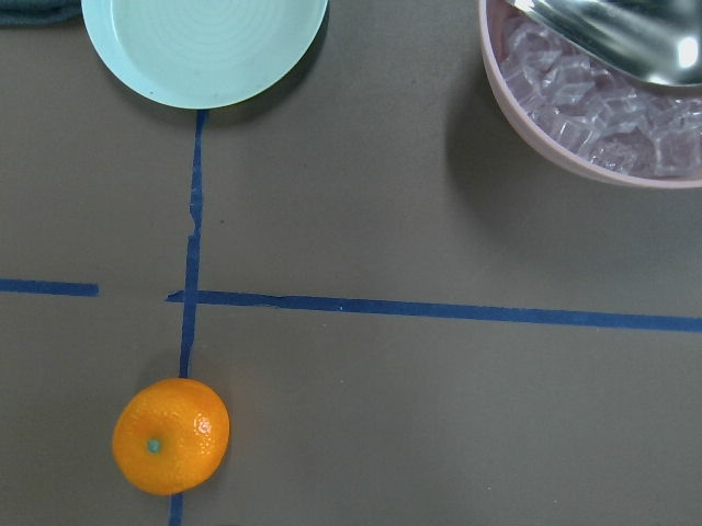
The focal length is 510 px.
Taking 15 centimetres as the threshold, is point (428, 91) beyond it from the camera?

Yes.

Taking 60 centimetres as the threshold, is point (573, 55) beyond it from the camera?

No.

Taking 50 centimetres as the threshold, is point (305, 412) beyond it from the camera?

No.

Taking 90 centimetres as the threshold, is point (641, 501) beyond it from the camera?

No.

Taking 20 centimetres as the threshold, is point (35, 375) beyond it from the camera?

Yes.

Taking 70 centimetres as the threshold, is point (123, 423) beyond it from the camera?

No.

